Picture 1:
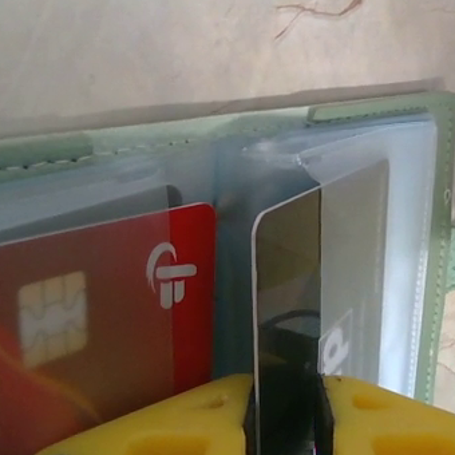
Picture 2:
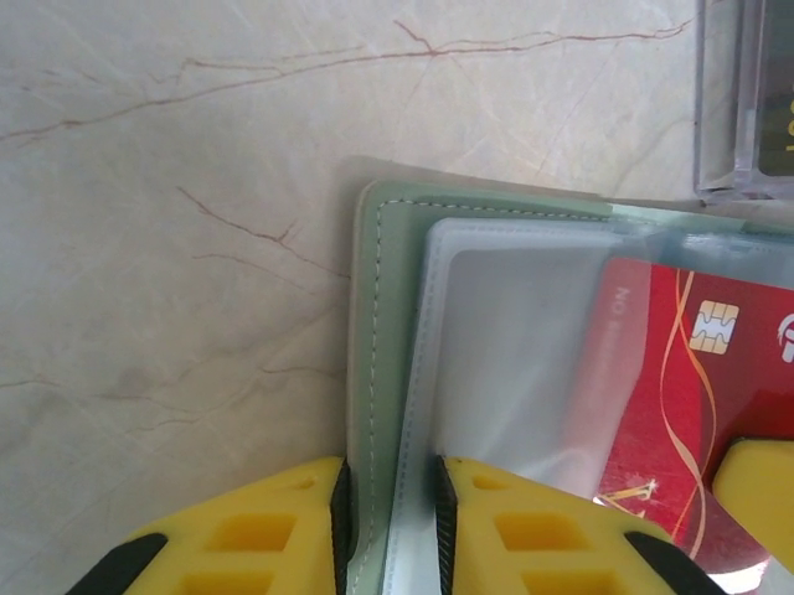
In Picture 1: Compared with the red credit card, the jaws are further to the right in the image.
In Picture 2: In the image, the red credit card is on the right.
